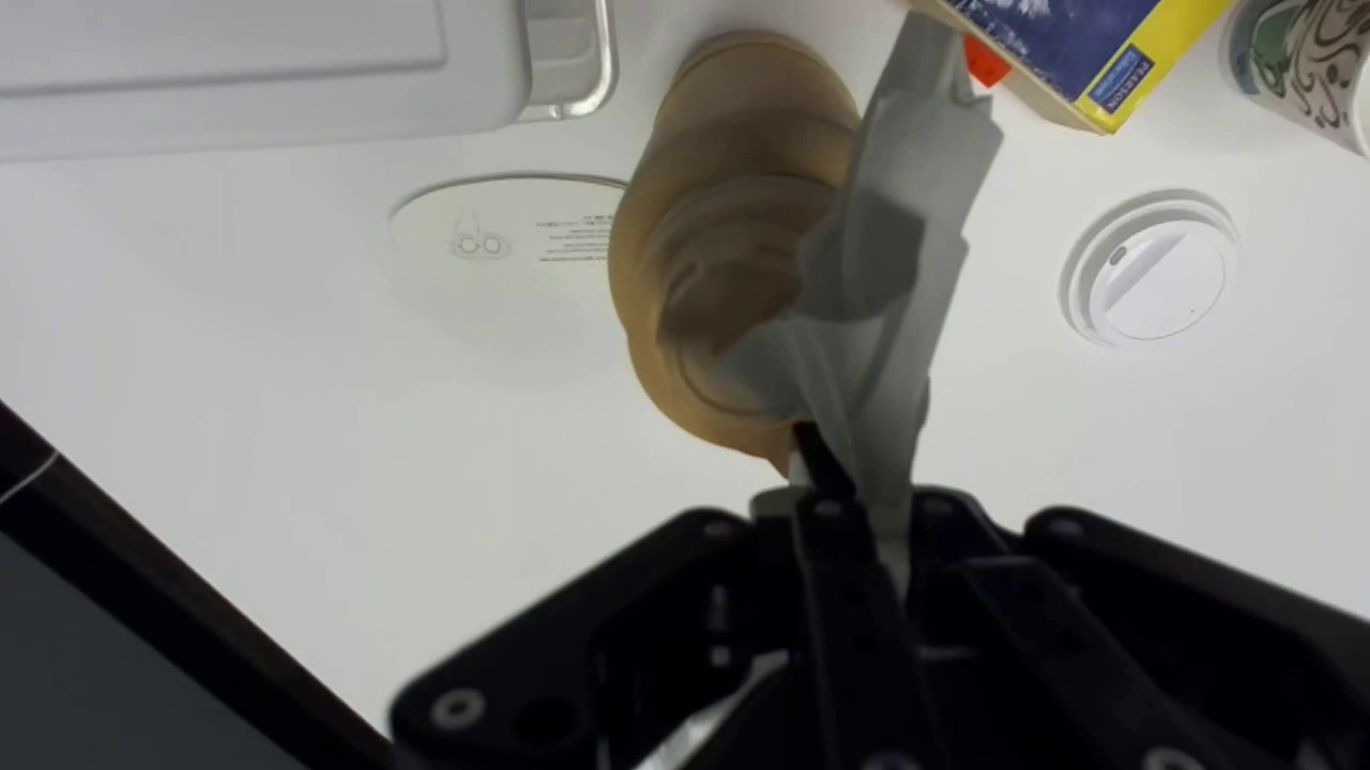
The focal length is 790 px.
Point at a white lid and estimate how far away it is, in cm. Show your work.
Position in the image: (1153, 260)
Edges: (1116, 207), (1182, 331)
Apparent span = √((1182 - 1116)² + (331 - 207)²) = 140 px
True span ≈ 7.8 cm
Distance from the camera = focal length · true span / apparent span = 790 · 7.8 / 140 = 44.0 cm
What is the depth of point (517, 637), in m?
0.096
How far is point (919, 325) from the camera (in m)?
0.142
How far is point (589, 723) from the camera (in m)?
0.086
